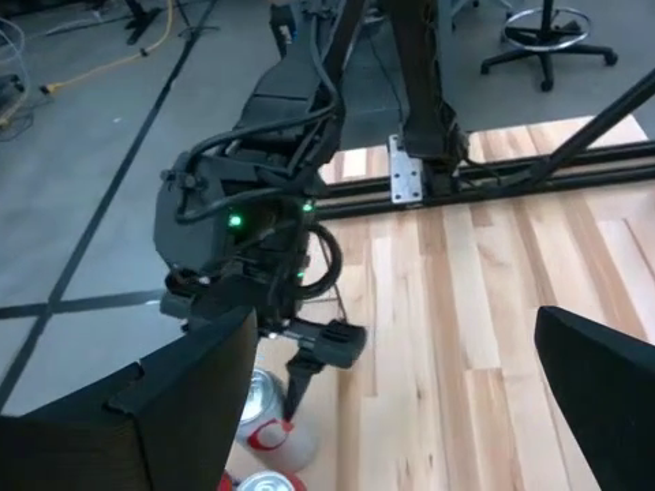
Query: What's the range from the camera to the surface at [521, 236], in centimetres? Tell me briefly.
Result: The depth is 66.0 centimeters.
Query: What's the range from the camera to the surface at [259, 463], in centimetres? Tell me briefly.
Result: The depth is 48.5 centimeters.
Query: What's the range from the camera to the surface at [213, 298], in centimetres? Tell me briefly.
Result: The depth is 35.6 centimeters.
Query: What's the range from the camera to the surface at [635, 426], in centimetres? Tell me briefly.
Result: The depth is 7.1 centimeters.
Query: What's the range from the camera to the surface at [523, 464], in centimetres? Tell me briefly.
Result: The depth is 45.6 centimeters.
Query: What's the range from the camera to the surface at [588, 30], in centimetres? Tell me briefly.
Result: The depth is 246.9 centimeters.
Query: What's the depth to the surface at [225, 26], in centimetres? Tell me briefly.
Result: Roughly 344.5 centimeters from the viewpoint.
